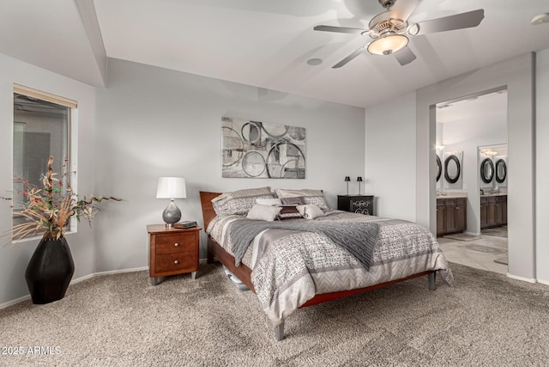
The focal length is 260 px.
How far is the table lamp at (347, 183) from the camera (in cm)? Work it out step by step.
Endpoints: (347, 175), (347, 195)
Physical span ≈ 38.5 cm
Apparent span = 195 − 175 = 20 px
Depth = focal length × physical span ÷ apparent span = 260 × 38.5 ÷ 20 = 500.5 cm
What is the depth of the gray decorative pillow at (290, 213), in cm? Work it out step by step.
Endpoints: (277, 217), (302, 215)
Physical span ≈ 30.7 cm
Apparent span = √((302 − 277)² + (217 − 215)²) = 25 px
Depth = focal length × physical span ÷ apparent span = 260 × 30.7 ÷ 25 = 319.3 cm
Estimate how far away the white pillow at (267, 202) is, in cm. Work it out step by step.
Endpoints: (255, 201), (281, 202)
Physical span ≈ 35.4 cm
Apparent span = √((281 − 255)² + (202 − 201)²) = 26 px
Depth = focal length × physical span ÷ apparent span = 260 × 35.4 ÷ 26 = 354.0 cm
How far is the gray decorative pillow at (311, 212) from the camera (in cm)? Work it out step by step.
Endpoints: (299, 213), (323, 211)
Physical span ≈ 30.7 cm
Apparent span = √((323 − 299)² + (213 − 211)²) = 24 px
Depth = focal length × physical span ÷ apparent span = 260 × 30.7 ÷ 24 = 332.6 cm
